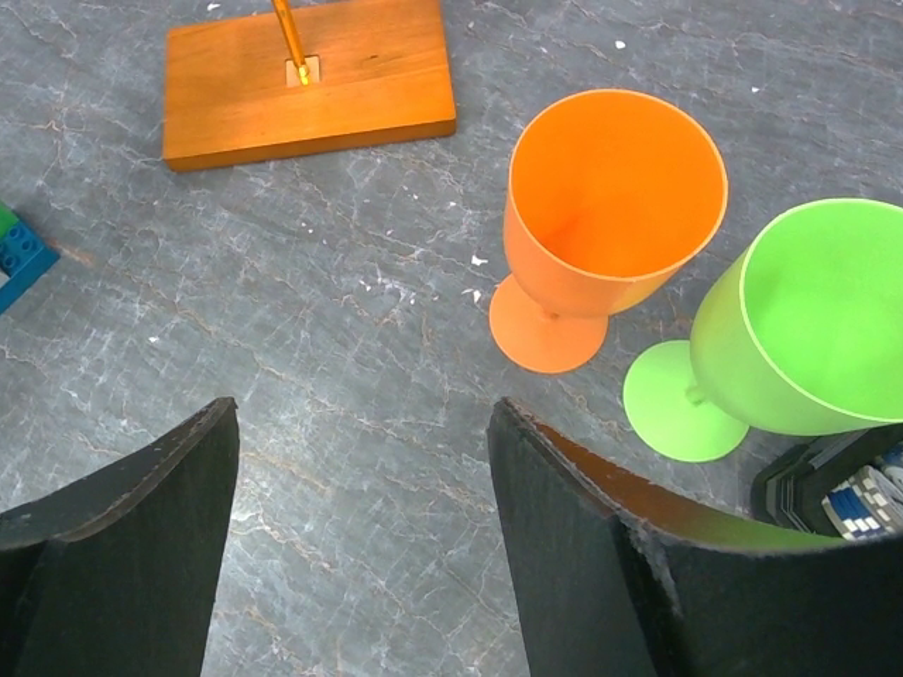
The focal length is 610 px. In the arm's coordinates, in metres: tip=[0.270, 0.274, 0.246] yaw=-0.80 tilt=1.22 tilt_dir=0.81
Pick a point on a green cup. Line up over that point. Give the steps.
Green cup: pixel (847, 310)
Where the gripper would land: (407, 492)
Gap right in the picture ≈ 0.193 m
Gap up in the picture ≈ 0.062 m
Picture right, in the arm's axes = (cos(yaw), sin(yaw)) = (cos(-0.80), sin(-0.80)) = (0.697, -0.717)
Picture up, in the arm's axes = (-sin(yaw), cos(yaw)) = (0.717, 0.697)
Move = gap right * picture right + gap up * picture up = 0.193 * (0.697, -0.717) + 0.062 * (0.717, 0.697) = (0.179, -0.095) m
New position = tip + move = (0.270, 0.274) + (0.179, -0.095) = (0.449, 0.179) m
Length of the move = sqrt(0.179^2 + (-0.095)^2) = 0.203 m
Already lined up (within 0.02 m)? 0.203 >= 0.02, so no
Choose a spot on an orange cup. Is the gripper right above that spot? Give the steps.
Orange cup: pixel (607, 198)
Where the gripper would land: (407, 492)
Gap right in the picture ≈ 0.106 m
Gap up in the picture ≈ 0.131 m
Picture right, in the arm's axes = (cos(yaw), sin(yaw)) = (cos(-0.80), sin(-0.80)) = (0.697, -0.717)
Picture up, in the arm's axes = (-sin(yaw), cos(yaw)) = (0.717, 0.697)
Move = gap right * picture right + gap up * picture up = 0.106 * (0.697, -0.717) + 0.131 * (0.717, 0.697) = (0.168, 0.015) m
New position = tip + move = (0.270, 0.274) + (0.168, 0.015) = (0.438, 0.289) m
Length of the move = sqrt(0.168^2 + 0.015^2) = 0.169 m
Lined up (within 0.02 m)? 0.169 >= 0.02, so no
